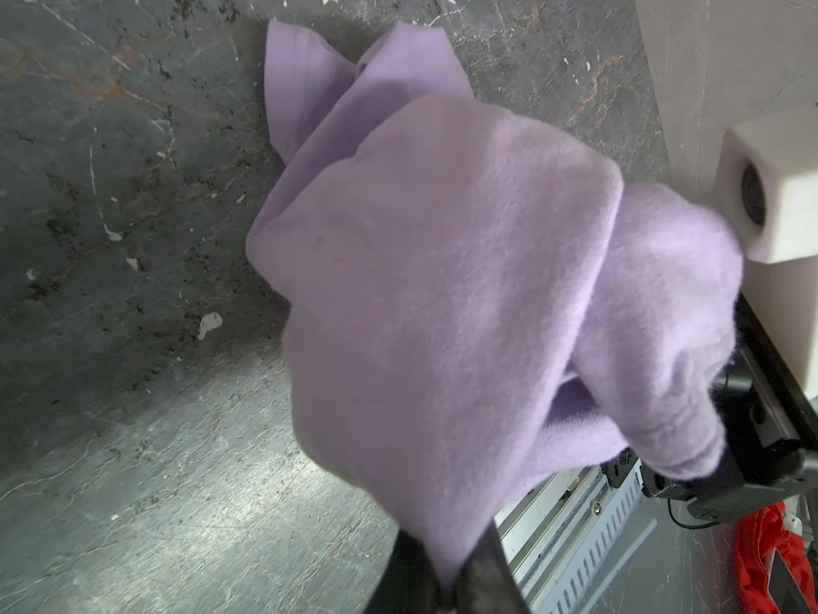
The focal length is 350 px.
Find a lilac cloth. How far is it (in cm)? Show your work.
Location: (510, 329)
Edge pixels: (463, 562), (508, 112)
Size in pixels = √((508 - 463)² + (562 - 112)²) = 452 px
Real size ≈ 9.5 cm
Distance = focal length · real size / size in pixels = 350 · 9.5 / 452 = 7.4 cm
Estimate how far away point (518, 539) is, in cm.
28.0
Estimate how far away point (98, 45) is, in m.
0.16
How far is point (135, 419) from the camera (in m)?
0.15
